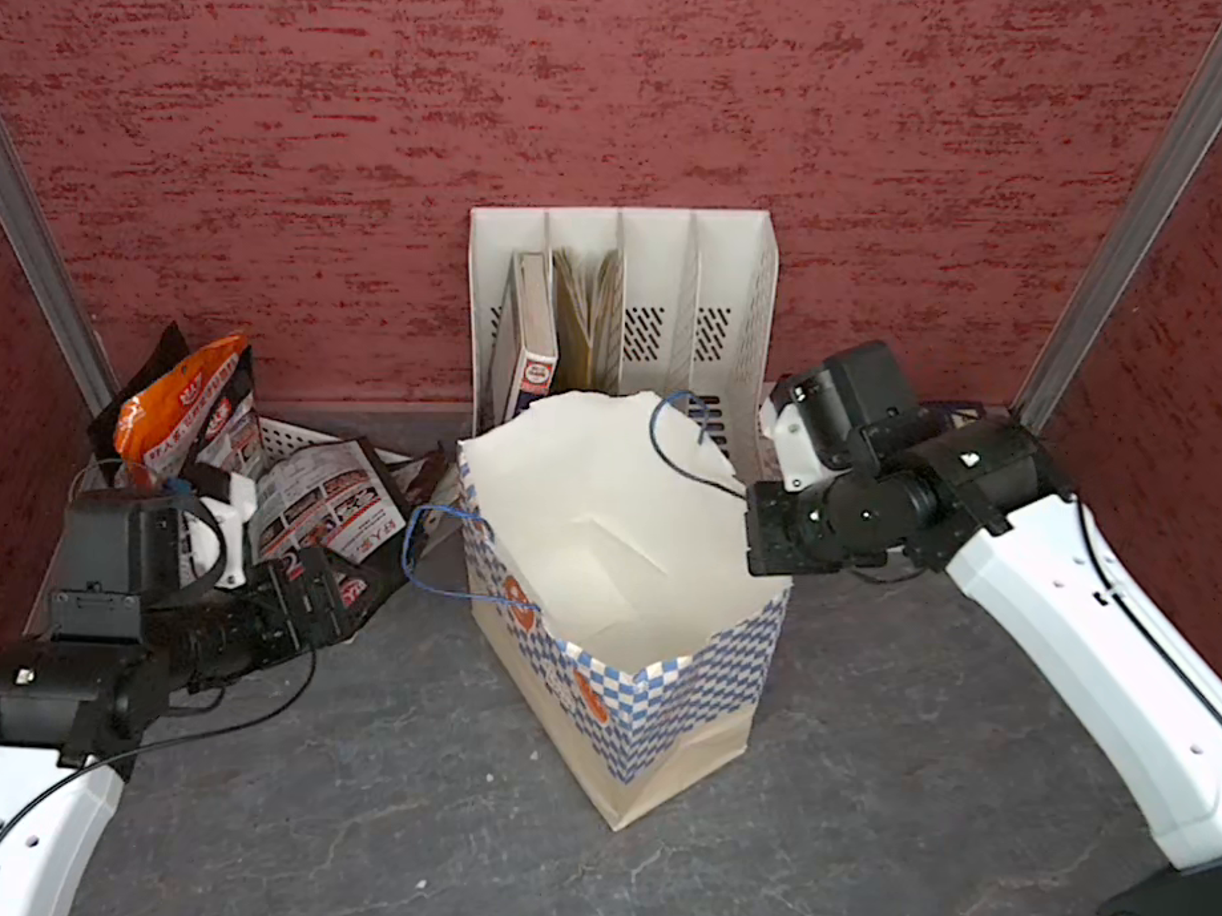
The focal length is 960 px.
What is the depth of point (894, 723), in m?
0.96
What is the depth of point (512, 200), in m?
1.04
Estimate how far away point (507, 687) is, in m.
0.97
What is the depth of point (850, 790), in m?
0.92
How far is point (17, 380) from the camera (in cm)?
106.0
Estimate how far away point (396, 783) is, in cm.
92.2
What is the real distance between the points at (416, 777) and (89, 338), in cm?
67.2
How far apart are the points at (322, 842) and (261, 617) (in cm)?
34.7
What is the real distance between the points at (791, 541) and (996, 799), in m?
0.43
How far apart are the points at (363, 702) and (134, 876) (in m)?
0.26
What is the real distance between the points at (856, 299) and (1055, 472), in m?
0.67
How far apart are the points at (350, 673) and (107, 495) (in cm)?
46.2
